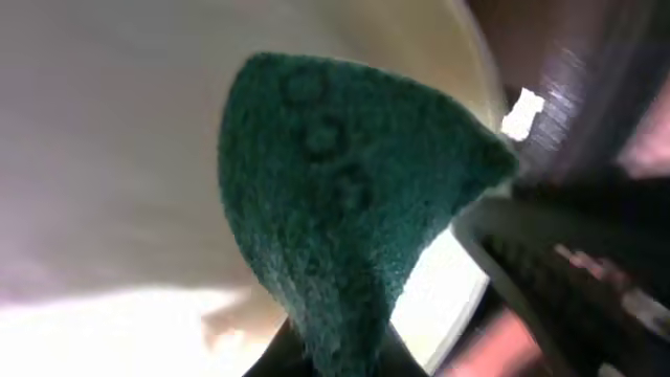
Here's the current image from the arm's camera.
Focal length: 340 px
Question: Which is farther out, the spot at 505,269 or the spot at 366,88?
Answer: The spot at 505,269.

Question: What is the distance between the camera and the sponge at 345,221? Roughly is fine.
Answer: 7 cm.

Question: Give me the direct distance from the sponge at 345,221 to the spot at 366,88. Roughly is fine.
Answer: 3 cm.

Question: What distance separates the spot at 316,71 from the camera? Roughly is fine.
Answer: 7 cm.

Question: i need the depth for the spot at 401,199
Roughly is fine.
Answer: 7 cm.

Question: Camera distance of the spot at 354,149? Roughly is fine.
Answer: 7 cm.

Question: What depth would a depth sensor at the camera report for the spot at 283,360? Roughly is fine.
Answer: 6 cm.

